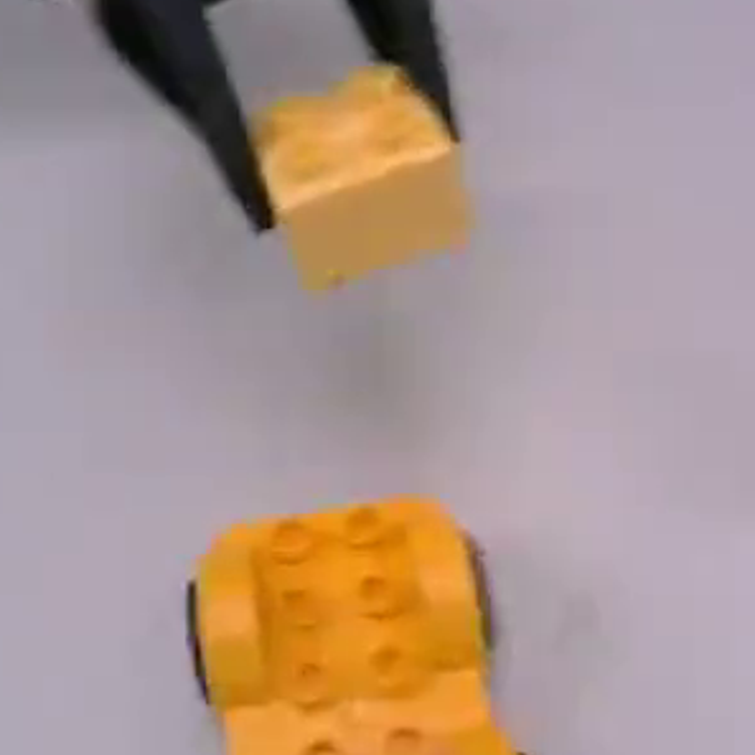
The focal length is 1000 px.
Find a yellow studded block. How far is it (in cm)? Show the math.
Pixel: (359, 161)
Opposite edges: (274, 202), (453, 144)
Size in the image = √((453 − 274)² + (202 − 144)²) = 188 px
Actual size ≈ 3.1 cm
Distance from the camera = focal length × actual size ÷ size in the image = 1000 × 3.1 ÷ 188 = 16.5 cm
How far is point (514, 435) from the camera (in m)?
0.253
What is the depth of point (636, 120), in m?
0.326
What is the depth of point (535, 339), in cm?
27.2
